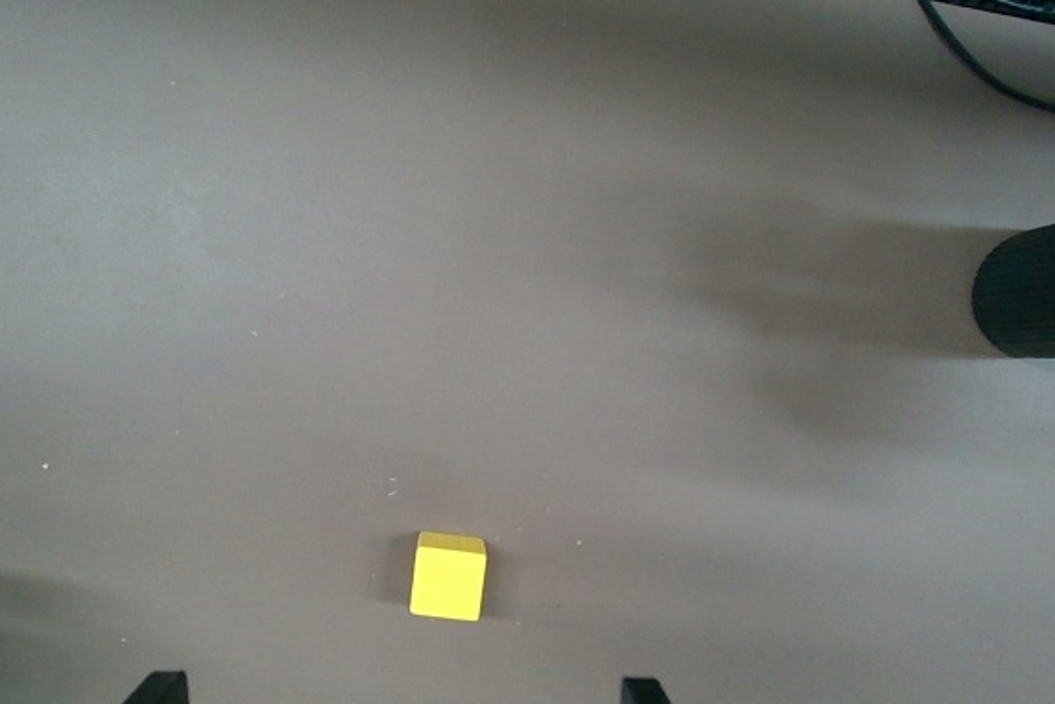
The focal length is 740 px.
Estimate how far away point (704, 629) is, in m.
0.572
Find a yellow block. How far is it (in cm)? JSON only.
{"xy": [448, 566], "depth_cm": 51.6}
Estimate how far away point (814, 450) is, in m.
0.558
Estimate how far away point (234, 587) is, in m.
0.565
